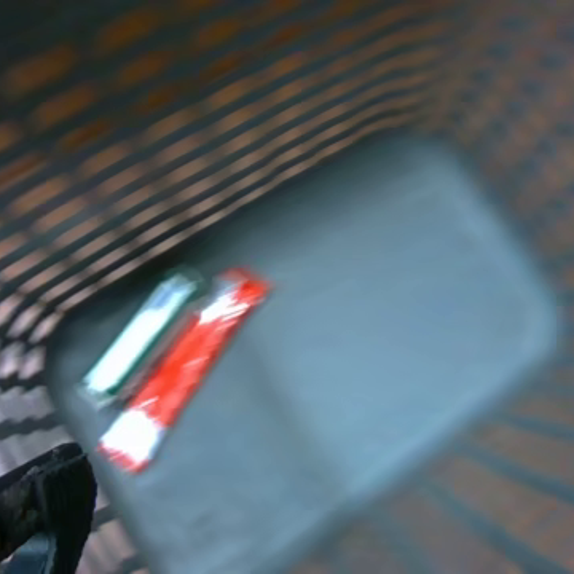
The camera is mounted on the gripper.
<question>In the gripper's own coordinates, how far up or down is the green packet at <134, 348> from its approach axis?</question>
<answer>Down 4.6 inches</answer>
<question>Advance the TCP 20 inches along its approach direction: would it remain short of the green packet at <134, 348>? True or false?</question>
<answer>False</answer>
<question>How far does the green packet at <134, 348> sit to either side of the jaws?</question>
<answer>Left 5.8 inches</answer>
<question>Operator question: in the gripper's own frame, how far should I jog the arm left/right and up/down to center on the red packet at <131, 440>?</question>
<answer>Left 6.0 inches, down 7.0 inches</answer>
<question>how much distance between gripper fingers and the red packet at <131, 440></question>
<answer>12.1 inches</answer>
